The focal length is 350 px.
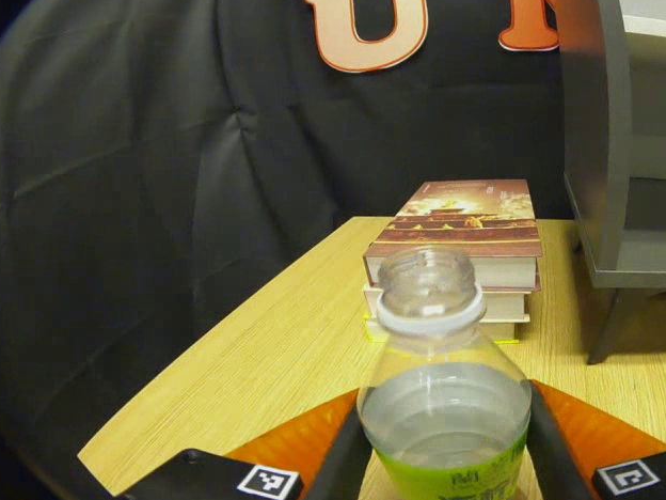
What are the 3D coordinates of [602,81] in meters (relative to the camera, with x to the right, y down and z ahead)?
(0.168, -0.131, 0.147)

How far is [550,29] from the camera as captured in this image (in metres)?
0.394

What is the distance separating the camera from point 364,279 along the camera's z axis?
0.535m

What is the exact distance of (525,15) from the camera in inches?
16.02

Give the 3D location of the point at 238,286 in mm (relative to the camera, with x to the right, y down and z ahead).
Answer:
(-257, 109, 889)

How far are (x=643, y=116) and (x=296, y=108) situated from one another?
0.794 m

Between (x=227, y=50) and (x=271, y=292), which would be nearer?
(x=271, y=292)

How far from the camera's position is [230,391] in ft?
1.201

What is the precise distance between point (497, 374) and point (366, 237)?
1.891ft

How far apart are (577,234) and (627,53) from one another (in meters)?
0.450

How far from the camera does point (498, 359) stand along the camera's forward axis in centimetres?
10.7

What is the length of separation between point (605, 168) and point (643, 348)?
0.791ft

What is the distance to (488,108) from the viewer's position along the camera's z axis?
0.557m

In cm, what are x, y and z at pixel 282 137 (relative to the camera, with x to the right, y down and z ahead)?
(-15.5, -33.9, 88.8)

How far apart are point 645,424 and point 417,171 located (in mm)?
684

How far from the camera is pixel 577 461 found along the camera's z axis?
0.062m

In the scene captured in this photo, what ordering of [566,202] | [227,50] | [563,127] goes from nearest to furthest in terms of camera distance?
1. [563,127]
2. [566,202]
3. [227,50]

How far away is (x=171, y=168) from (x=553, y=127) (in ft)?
2.743

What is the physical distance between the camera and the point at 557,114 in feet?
1.570

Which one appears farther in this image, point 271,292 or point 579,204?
point 271,292

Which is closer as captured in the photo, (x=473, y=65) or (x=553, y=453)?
(x=553, y=453)

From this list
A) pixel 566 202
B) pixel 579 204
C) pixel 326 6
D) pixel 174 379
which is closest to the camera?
pixel 579 204

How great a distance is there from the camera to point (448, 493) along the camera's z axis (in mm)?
98
